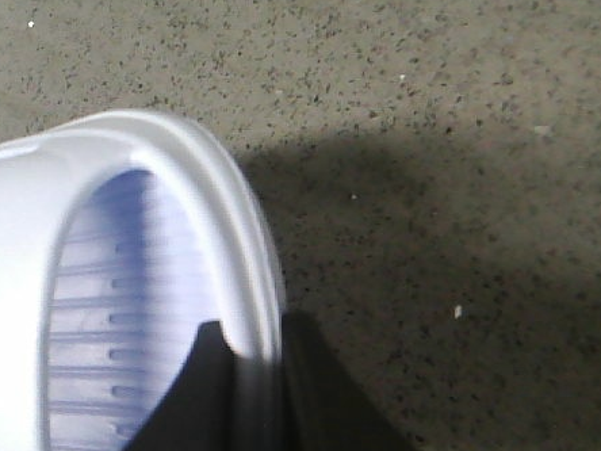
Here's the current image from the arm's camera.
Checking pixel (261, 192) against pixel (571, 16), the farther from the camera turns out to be pixel (261, 192).
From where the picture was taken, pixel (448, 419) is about 0.21 meters away.
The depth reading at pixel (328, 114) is 0.26 meters.
